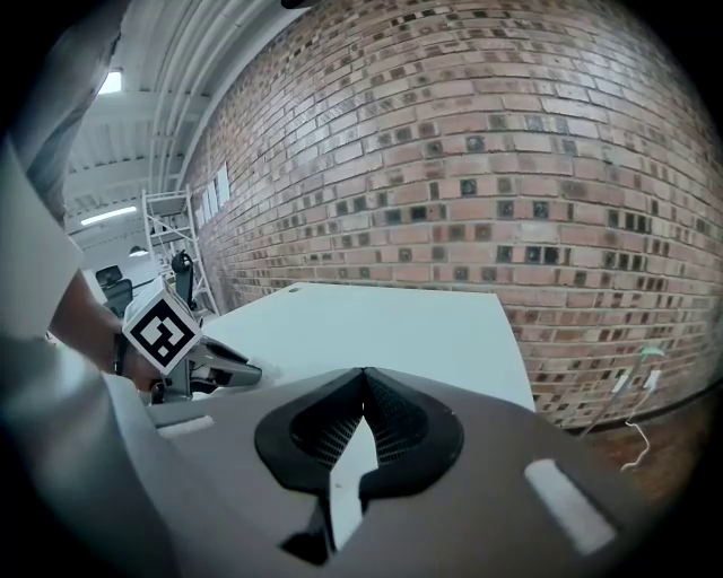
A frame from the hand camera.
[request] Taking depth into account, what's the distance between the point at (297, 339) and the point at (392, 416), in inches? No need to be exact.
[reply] Just about 12 in.
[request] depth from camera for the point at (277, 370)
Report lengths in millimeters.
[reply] The depth is 258 mm.
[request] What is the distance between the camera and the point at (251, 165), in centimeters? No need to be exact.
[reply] Looks like 73 cm.
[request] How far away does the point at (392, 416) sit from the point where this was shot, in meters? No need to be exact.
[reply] I'd estimate 0.08 m.
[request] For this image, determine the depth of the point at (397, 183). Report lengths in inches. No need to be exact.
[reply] The camera is 18 in from the point at (397, 183).
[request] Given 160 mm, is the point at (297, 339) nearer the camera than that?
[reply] no
